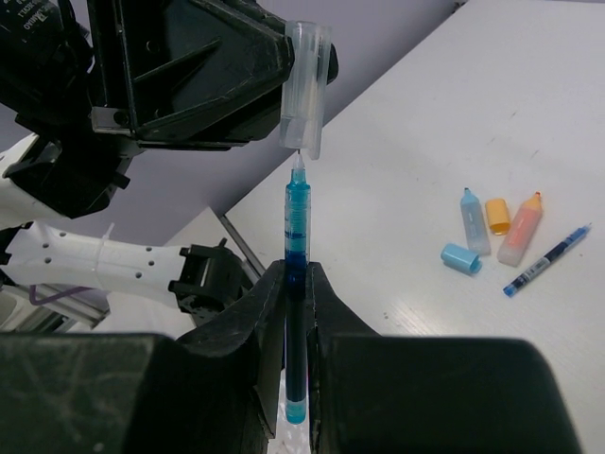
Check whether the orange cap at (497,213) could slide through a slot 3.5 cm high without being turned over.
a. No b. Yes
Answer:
b.
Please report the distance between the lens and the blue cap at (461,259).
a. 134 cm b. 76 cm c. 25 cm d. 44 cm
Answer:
d.
